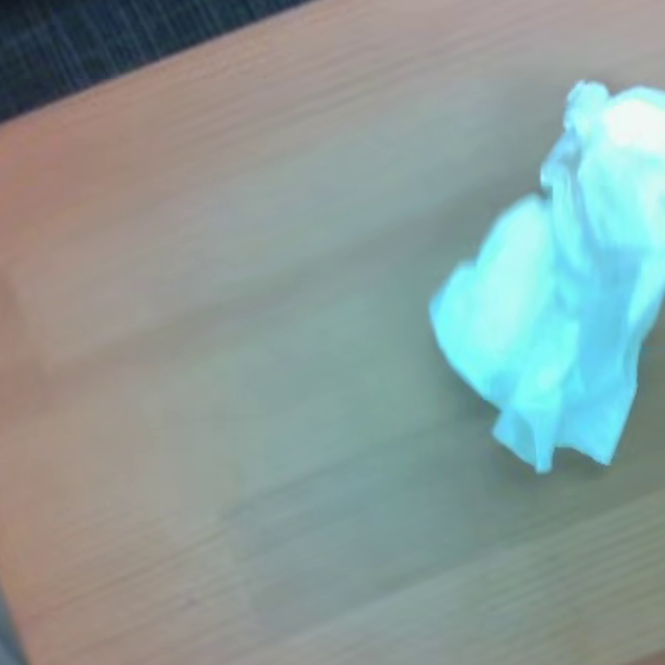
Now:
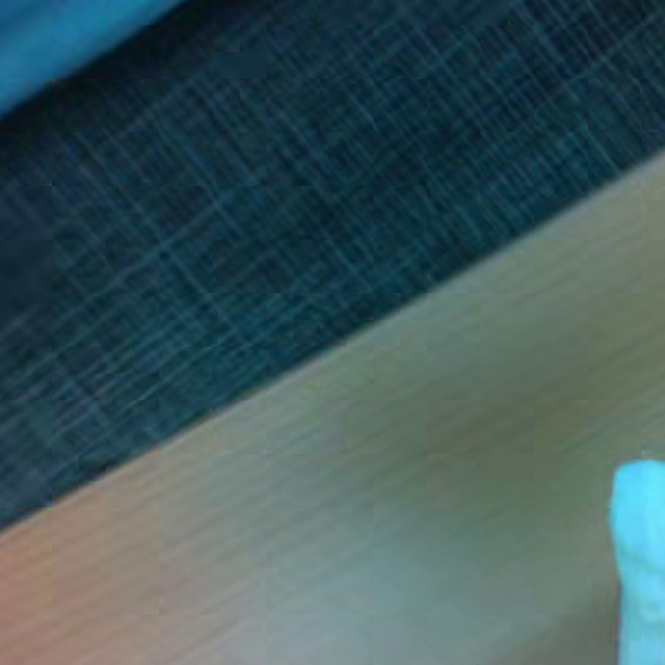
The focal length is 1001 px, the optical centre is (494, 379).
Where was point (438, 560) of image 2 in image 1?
[335, 151]
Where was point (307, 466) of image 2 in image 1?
[271, 86]
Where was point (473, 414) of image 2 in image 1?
[367, 71]
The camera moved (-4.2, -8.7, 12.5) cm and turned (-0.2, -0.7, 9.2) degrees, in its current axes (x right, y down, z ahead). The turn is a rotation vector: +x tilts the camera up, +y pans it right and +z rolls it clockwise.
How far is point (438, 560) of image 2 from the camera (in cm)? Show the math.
Match in image 1: (335, 151)
Lens distortion: small
With the camera's turn undone = (335, 151) rotated by (0.2, 0.7, -9.2) degrees = (313, 175)
Disparity in y = 175 - 560 = -385 px
Pixels from centre = 175 - 379 = -204 px
Depth = (focal length * move down - pixels from centre * move ahead) / disparity = (1001 * (-8.7) - (-204) * 12.5) / (-385) = (-8708.7 - (-2550)) / (-385) = -6158.7 / (-385) = 16.0 cm
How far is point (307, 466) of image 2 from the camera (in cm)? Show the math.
Match in image 1: (271, 86)
Lens distortion: small
With the camera's turn undone = (271, 86) rotated by (0.2, 0.7, -9.2) degrees = (239, 121)
Disparity in y = 121 - 466 = -345 px
Pixels from centre = 121 - 379 = -258 px
Depth = (focal length * move down - pixels from centre * move ahead) / disparity = (1001 * (-8.7) - (-258) * 12.5) / (-345) = (-8708.7 - (-3225)) / (-345) = -5483.7 / (-345) = 15.9 cm
